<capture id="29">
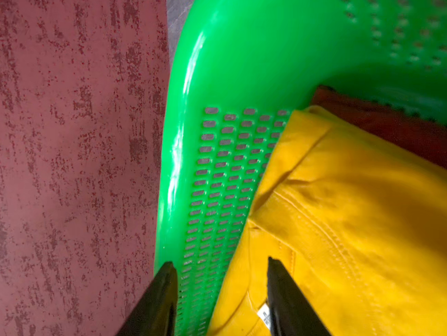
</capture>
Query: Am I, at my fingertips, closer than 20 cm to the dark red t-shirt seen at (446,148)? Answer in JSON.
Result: {"value": true}
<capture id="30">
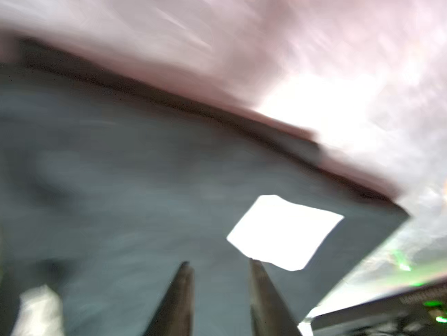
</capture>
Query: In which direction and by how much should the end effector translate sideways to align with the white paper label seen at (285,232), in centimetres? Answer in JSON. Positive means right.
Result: {"right_cm": 4.4}
